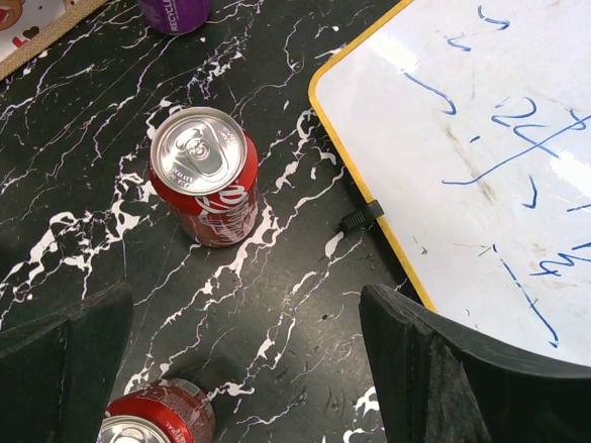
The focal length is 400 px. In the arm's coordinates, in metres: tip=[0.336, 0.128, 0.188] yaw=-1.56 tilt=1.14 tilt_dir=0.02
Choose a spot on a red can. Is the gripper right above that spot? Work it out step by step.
Red can: pixel (203, 161)
Where the gripper would land: (253, 322)
Error right in the picture ~ -0.026 m
Error up in the picture ~ 0.079 m
Picture right, in the arm's axes = (cos(yaw), sin(yaw)) = (cos(-1.56), sin(-1.56)) = (0.011, -1.000)
Picture up, in the arm's axes = (-sin(yaw), cos(yaw)) = (1.000, 0.011)
Move = error right * picture right + error up * picture up = -0.026 * (0.011, -1.000) + 0.079 * (1.000, 0.011) = (0.079, 0.027) m
New position = tip + move = (0.336, 0.128) + (0.079, 0.027) = (0.415, 0.155) m
Distance to move = sqrt(0.079**2 + 0.027**2) = 0.083 m
Lined up (within 0.02 m)? 0.083 >= 0.02, so no
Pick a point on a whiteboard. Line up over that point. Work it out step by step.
Whiteboard: pixel (453, 108)
Where the gripper would land: (253, 322)
Error right in the picture ~ 0.140 m
Error up in the picture ~ 0.142 m
Picture right, in the arm's axes = (cos(yaw), sin(yaw)) = (cos(-1.56), sin(-1.56)) = (0.011, -1.000)
Picture up, in the arm's axes = (-sin(yaw), cos(yaw)) = (1.000, 0.011)
Move = error right * picture right + error up * picture up = 0.140 * (0.011, -1.000) + 0.142 * (1.000, 0.011) = (0.144, -0.138) m
New position = tip + move = (0.336, 0.128) + (0.144, -0.138) = (0.480, -0.010) m
Distance to move = sqrt(0.144**2 + (-0.138)**2) = 0.199 m
Lined up before the move (within 0.02 m)? 0.199 >= 0.02, so no
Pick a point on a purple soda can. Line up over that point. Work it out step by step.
Purple soda can: pixel (174, 17)
Where the gripper would land: (253, 322)
Error right in the picture ~ -0.070 m
Error up in the picture ~ 0.257 m
Picture right, in the arm's axes = (cos(yaw), sin(yaw)) = (cos(-1.56), sin(-1.56)) = (0.011, -1.000)
Picture up, in the arm's axes = (-sin(yaw), cos(yaw)) = (1.000, 0.011)
Move = error right * picture right + error up * picture up = -0.070 * (0.011, -1.000) + 0.257 * (1.000, 0.011) = (0.256, 0.073) m
New position = tip + move = (0.336, 0.128) + (0.256, 0.073) = (0.592, 0.201) m
Distance to move = sqrt(0.256**2 + 0.073**2) = 0.266 m
Lined up before the move (within 0.02 m)? 0.266 >= 0.02, so no
